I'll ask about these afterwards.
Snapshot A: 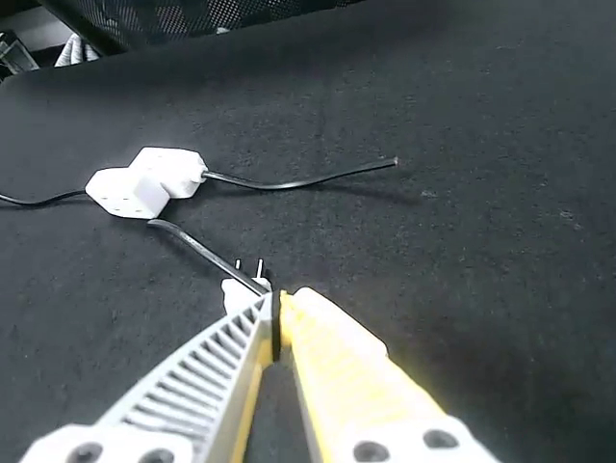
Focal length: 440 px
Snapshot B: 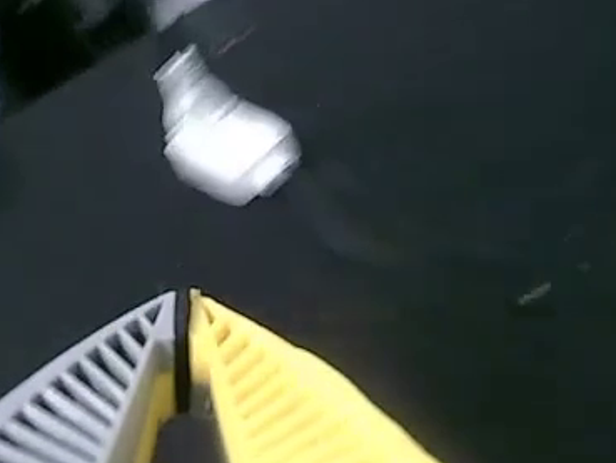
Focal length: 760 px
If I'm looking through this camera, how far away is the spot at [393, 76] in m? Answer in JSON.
{"answer_m": 0.347}
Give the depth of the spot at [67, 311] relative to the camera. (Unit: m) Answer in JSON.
{"answer_m": 0.301}
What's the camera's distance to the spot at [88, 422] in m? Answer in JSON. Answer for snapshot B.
{"answer_m": 0.093}
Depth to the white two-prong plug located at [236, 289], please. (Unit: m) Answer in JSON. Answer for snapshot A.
{"answer_m": 0.220}
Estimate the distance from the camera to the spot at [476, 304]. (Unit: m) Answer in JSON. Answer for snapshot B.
{"answer_m": 0.250}
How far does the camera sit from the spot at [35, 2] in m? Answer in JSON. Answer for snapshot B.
{"answer_m": 1.461}
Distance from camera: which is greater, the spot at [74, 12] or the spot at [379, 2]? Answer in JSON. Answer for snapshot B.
{"answer": "spot at [74, 12]"}
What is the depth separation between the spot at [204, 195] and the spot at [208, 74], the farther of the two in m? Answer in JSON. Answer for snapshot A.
{"answer_m": 0.090}
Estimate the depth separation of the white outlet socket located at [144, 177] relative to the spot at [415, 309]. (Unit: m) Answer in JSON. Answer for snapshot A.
{"answer_m": 0.070}
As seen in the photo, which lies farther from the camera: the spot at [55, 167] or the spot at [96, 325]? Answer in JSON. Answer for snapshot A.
{"answer": "spot at [55, 167]"}
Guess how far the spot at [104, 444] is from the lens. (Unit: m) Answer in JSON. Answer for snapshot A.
{"answer_m": 0.070}
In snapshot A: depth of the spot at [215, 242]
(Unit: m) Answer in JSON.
{"answer_m": 0.258}
